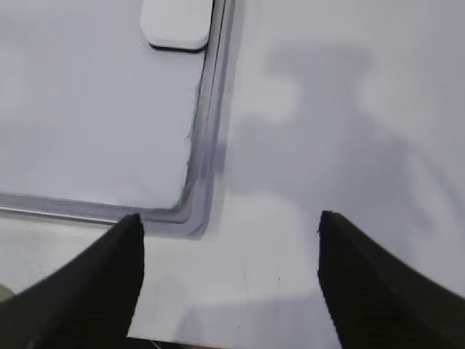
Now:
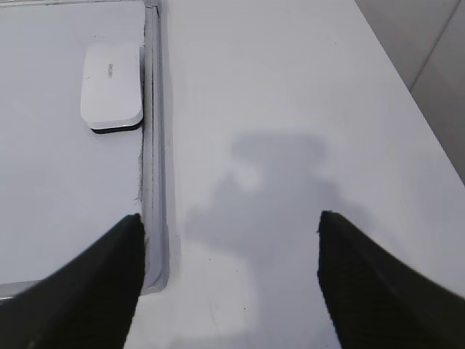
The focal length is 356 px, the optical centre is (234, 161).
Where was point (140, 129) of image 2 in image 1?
[202, 54]
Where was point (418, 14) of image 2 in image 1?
out of view
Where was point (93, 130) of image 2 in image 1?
[151, 45]
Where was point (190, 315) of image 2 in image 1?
[222, 271]
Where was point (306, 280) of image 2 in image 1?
hidden
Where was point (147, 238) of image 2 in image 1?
[192, 184]
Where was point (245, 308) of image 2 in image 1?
[278, 278]
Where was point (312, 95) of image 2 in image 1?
[406, 52]
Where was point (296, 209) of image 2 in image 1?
[355, 186]
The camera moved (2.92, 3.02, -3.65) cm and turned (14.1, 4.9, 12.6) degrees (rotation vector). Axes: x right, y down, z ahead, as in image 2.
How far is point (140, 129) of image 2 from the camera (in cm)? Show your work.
Same point in image 1: (202, 54)
Lens distortion: small
Without the rotation = (202, 54) rotated by (-14.1, -4.9, -12.6) degrees = (160, 156)
Shift in y = 156 − 129 = 27 px
Pixels from centre = 156 − 161 = -5 px
Depth = (focal length × move down − pixels from centre × move ahead) ÷ shift = (356 × 3.02 − (-5) × (-3.65)) ÷ 27 = (1075.12 − 18.25) ÷ 27 = 1056.87 ÷ 27 = 39.1 cm
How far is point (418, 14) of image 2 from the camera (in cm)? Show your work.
Same point in image 1: out of view, so can't triangulate
Estimated depth ≈ 78.3 cm
